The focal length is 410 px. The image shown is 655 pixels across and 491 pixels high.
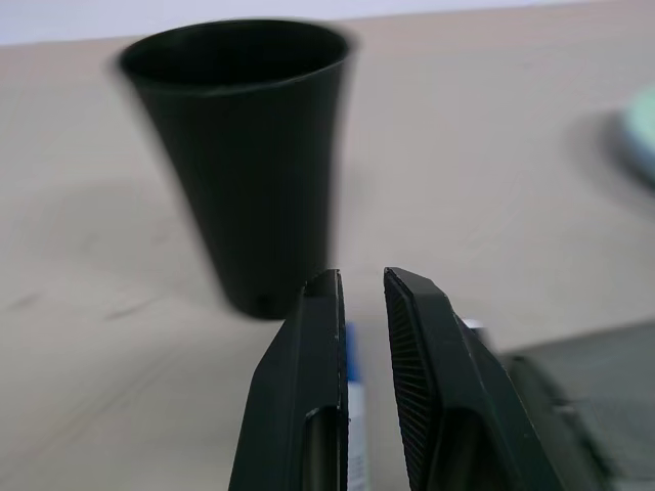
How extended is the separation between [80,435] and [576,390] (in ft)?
0.598

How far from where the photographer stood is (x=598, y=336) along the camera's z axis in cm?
15.1

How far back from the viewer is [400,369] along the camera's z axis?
8.0cm

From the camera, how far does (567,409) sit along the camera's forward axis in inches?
5.15

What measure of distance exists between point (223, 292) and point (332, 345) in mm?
146

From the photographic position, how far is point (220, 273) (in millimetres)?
191

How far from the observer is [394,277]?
9.1 centimetres

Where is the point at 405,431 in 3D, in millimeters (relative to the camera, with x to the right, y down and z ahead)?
(15, 35, 76)

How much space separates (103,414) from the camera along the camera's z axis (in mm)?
160

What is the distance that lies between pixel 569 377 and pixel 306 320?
0.113 meters

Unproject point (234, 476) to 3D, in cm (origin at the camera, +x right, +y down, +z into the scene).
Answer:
(-1.2, 3.1, 5.4)

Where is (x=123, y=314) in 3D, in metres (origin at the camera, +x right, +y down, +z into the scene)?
(-0.101, 0.034, 0.199)

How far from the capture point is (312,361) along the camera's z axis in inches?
2.57

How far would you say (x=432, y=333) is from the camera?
68 millimetres

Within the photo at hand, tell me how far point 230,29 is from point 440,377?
0.570ft

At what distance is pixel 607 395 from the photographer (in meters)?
0.132
